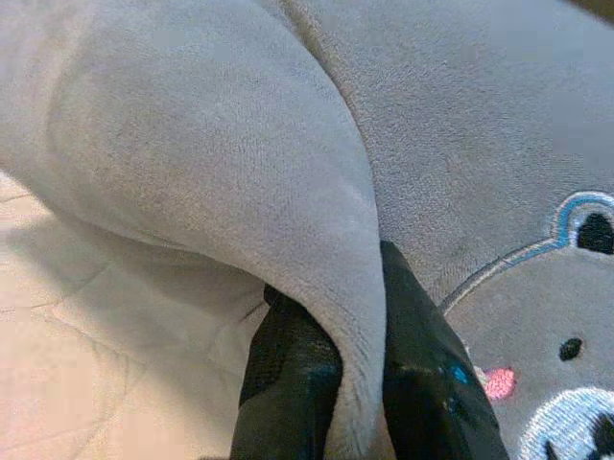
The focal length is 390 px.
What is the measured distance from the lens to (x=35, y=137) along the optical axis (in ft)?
0.319

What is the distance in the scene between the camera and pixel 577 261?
9.1cm

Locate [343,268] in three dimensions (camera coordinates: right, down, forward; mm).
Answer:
(5, 6, 62)

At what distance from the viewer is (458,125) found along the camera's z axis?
99 mm

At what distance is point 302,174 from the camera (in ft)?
0.221

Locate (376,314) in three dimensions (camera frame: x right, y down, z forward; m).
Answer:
(0.010, 0.013, 0.061)

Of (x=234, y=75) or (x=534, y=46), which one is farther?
(x=534, y=46)

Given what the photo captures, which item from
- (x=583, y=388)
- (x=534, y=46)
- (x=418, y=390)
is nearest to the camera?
(x=418, y=390)

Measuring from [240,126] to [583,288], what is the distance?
83 millimetres

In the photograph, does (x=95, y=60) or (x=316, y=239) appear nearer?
(x=316, y=239)

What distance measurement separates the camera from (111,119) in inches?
2.99

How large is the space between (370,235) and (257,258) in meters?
0.022

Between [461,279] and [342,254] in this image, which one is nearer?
[342,254]

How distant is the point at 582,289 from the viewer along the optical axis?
0.290 ft

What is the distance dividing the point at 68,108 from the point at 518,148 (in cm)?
10.6

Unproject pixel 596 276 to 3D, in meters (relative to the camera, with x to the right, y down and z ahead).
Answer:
(0.065, 0.010, 0.089)

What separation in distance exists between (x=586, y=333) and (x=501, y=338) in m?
0.018

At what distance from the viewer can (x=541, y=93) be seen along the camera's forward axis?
0.332 feet

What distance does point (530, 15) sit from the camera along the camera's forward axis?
0.110 m

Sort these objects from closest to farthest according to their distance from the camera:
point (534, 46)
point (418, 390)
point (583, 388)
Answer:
point (418, 390)
point (583, 388)
point (534, 46)

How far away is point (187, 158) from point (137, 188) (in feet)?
0.038

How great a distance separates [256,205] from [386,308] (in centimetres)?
2.7

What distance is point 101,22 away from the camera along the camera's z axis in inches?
3.41
